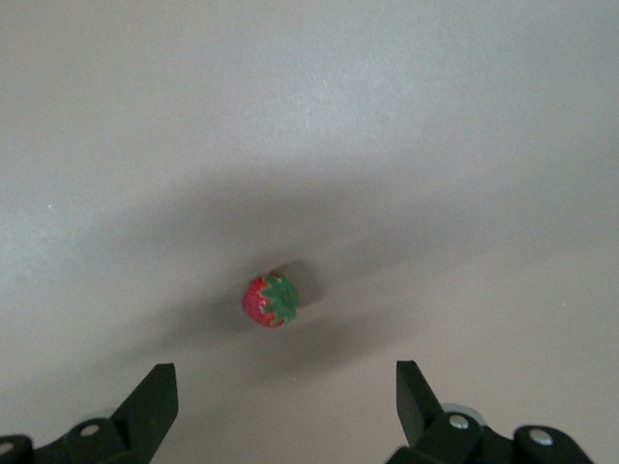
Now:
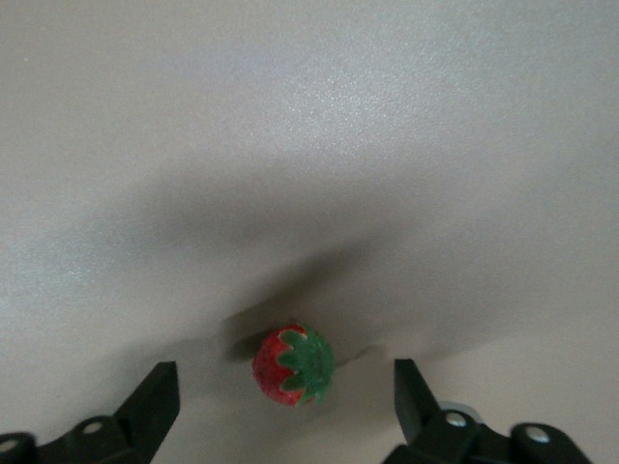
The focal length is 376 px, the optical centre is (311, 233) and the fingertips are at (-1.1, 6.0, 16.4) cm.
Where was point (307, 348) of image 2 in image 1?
[280, 287]
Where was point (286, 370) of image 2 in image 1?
[266, 301]
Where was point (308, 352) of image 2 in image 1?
[280, 290]
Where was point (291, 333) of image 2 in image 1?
[271, 277]
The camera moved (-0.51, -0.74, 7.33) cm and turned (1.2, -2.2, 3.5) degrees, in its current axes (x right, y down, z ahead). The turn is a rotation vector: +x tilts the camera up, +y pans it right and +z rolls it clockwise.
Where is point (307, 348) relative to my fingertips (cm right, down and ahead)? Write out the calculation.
Match in image 1: (280, 287)
Lens distortion: small
With the camera's turn undone = (280, 287) rotated by (-1.2, 2.2, -3.5) degrees = (298, 296)
Disparity in y = 296 - 348 = -52 px
Pixels from centre = 296 - 233 = 63 px
Depth = (focal length · move down - pixels from centre · move ahead) / disparity = (376 · (-0.74) - 63 · 7.33) / (-52) = (-278.24 - 461.79) / (-52) = -740.03 / (-52) = 14.2 cm
Right of the camera = (x - centre x) · depth / focal length = (307 - 311) · 14.2 / 376 = -0.2 cm
Down from the camera = (y - centre y) · depth / focal length = (348 - 233) · 14.2 / 376 = 4.3 cm
Offset = (right, down, depth) - fingertips = (-0.2, 4.3, 14.2) - (-1.1, 6.0, 16.4) = (0.9, -1.7, -2.2) cm
Between the fingers? no
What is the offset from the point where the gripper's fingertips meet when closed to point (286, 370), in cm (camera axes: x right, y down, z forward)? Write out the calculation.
Match in image 1: (266, 301)
Lens distortion: small
With the camera's turn undone = (266, 301) rotated by (-1.2, 2.2, -3.5) degrees = (285, 311)
Disparity in y = 311 - 370 = -59 px
Pixels from centre = 311 - 233 = 78 px
Depth = (focal length · move down - pixels from centre · move ahead) / disparity = (376 · (-0.74) - 78 · 7.33) / (-59) = (-278.24 - 571.74) / (-59) = -849.98 / (-59) = 14.4 cm
Right of the camera = (x - centre x) · depth / focal length = (286 - 311) · 14.4 / 376 = -1.0 cm
Down from the camera = (y - centre y) · depth / focal length = (370 - 233) · 14.4 / 376 = 5.2 cm
Offset = (right, down, depth) - fingertips = (-1.0, 5.2, 14.4) - (-1.1, 6.0, 16.4) = (0.1, -0.8, -2.0) cm
Between the fingers? yes
